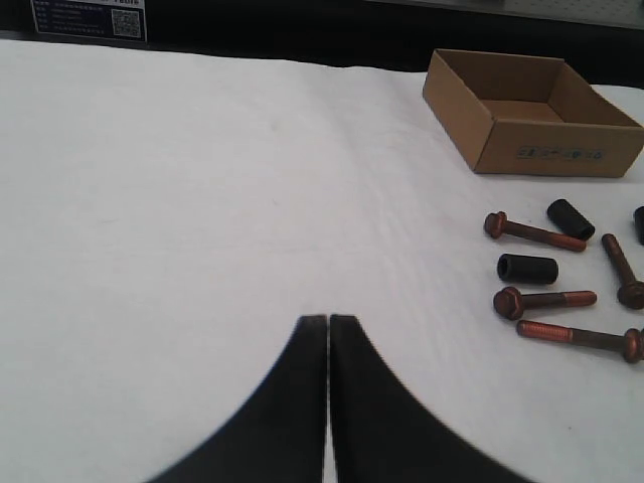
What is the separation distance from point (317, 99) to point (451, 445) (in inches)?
18.23

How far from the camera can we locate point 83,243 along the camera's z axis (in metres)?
0.321

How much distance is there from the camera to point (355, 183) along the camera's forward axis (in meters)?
0.399

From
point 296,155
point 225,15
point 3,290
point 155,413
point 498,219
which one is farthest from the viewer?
point 225,15

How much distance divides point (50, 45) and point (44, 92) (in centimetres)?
10.0

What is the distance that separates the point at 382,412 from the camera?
0.249 feet

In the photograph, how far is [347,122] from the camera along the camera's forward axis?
47.4 centimetres

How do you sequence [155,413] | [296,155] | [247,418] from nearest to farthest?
[247,418]
[155,413]
[296,155]

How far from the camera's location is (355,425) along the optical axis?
0.073 metres

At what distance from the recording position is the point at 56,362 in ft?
0.857

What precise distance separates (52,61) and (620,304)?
0.527 m

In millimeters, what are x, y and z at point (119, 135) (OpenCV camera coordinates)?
(-167, -69, 409)

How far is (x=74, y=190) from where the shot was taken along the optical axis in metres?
0.355

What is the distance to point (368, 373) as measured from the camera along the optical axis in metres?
0.088

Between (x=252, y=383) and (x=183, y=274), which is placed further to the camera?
(x=183, y=274)

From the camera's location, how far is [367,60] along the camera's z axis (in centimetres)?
63.2

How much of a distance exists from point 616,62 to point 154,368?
704 millimetres

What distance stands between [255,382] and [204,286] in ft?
0.247

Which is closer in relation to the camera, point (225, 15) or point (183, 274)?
point (183, 274)

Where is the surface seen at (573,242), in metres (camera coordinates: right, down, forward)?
(0.183, 0.016, 0.366)

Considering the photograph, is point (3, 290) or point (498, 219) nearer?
point (3, 290)

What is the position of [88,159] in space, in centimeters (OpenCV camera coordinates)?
(-17.9, -4.6, 38.1)
